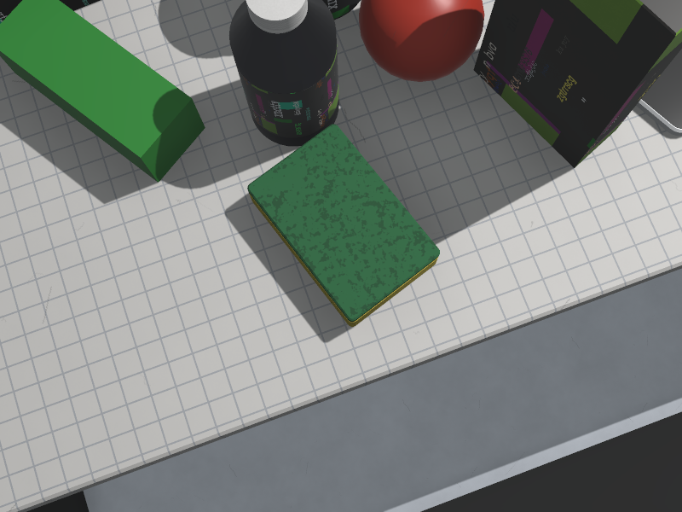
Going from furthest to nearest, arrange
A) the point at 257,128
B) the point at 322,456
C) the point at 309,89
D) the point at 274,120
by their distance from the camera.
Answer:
the point at 322,456 → the point at 257,128 → the point at 274,120 → the point at 309,89

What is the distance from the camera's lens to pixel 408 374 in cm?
142.4

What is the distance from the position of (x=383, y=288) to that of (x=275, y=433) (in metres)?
0.97

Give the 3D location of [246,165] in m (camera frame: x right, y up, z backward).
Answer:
(-0.059, 0.057, -0.534)

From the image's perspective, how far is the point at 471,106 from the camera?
1.776ft

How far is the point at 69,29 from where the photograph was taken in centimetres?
50.7

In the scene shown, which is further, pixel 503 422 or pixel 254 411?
pixel 503 422

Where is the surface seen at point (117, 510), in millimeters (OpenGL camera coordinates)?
(-365, -415, -1381)

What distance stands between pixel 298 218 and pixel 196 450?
3.245ft

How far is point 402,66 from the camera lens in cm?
50.2

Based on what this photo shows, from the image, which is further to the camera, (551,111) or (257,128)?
(257,128)

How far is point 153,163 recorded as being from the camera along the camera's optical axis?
1.668ft

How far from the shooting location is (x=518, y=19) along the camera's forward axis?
1.497 ft

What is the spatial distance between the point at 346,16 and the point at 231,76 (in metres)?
0.09

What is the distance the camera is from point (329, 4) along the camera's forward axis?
52.9cm

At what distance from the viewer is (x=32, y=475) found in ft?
1.62

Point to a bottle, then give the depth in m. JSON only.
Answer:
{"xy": [287, 66], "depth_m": 0.439}

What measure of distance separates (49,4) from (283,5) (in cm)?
18.1

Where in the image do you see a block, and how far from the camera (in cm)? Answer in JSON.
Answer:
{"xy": [100, 84], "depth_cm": 49.9}
